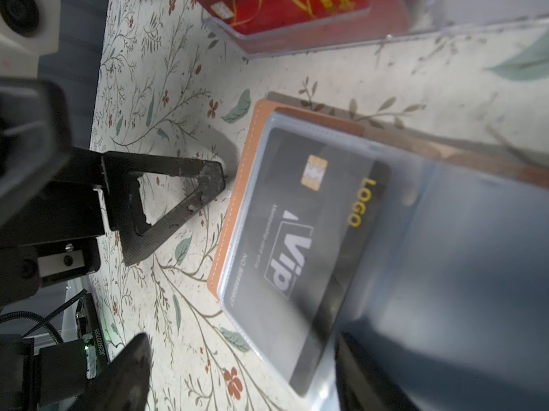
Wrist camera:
Would a 4 centimeters advance of the TCP along its approach vector fall short of the black VIP credit card @ (294, 242)? True or false?
False.
teleop check: sideways distance from claw to the grey-blue page @ (502, 271)? Use a full sentence.
The left/right displacement of the grey-blue page @ (502, 271) relative to the tool tip is 6.0 centimeters to the right.
The grey-blue page @ (502, 271): how far above or below the gripper axis, as the wrist camera sees it? Use a full sentence.
The gripper-frame vertical offset from the gripper line to the grey-blue page @ (502, 271) comes out to 4.4 centimeters up.
